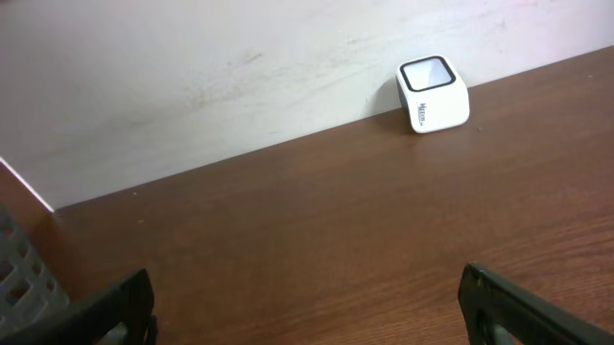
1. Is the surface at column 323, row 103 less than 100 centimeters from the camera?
yes
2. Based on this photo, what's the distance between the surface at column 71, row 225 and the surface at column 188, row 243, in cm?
32.6 centimeters
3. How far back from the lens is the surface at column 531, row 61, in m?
0.601 meters
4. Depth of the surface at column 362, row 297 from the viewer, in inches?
11.2 inches
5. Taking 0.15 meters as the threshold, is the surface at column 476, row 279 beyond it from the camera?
no
